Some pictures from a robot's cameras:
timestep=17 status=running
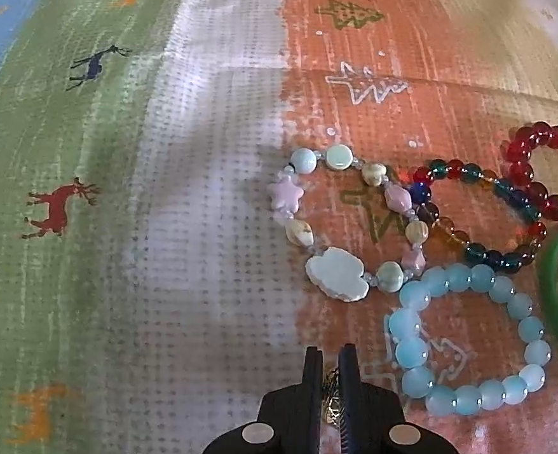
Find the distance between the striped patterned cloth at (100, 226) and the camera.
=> 144 mm.
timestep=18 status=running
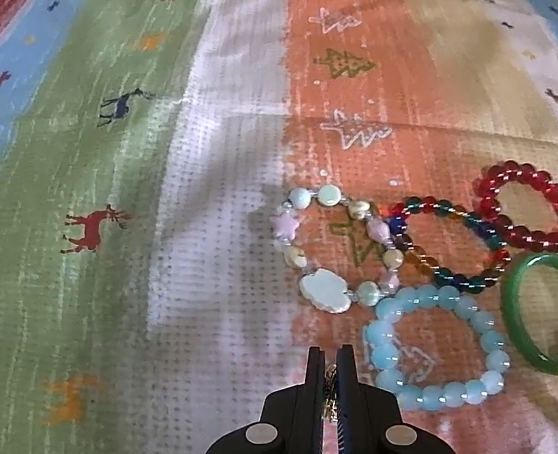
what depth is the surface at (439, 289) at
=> 179 mm.
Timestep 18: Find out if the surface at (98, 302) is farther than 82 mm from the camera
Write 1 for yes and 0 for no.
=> 1
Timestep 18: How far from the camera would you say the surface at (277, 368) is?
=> 154 mm.
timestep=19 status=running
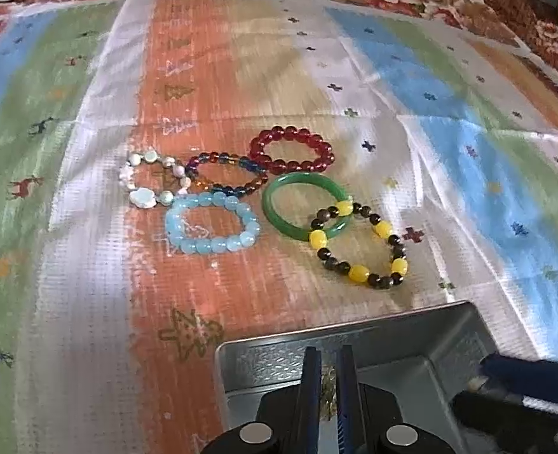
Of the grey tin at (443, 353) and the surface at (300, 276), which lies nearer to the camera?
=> The grey tin at (443, 353).
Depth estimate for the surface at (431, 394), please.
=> 219 mm.
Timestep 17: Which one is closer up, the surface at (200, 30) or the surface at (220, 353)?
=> The surface at (220, 353).
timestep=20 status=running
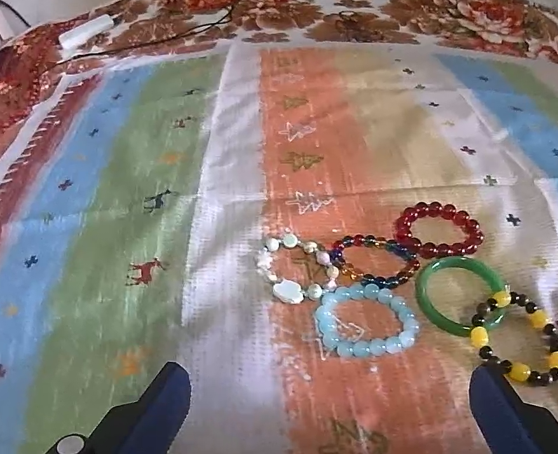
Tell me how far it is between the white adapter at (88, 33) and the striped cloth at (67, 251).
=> 739 mm.
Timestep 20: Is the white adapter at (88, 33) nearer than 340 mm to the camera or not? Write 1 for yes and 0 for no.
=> 0
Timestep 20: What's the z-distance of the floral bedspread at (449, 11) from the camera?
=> 775 mm.
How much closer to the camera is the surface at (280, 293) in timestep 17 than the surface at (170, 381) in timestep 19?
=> 75 mm.
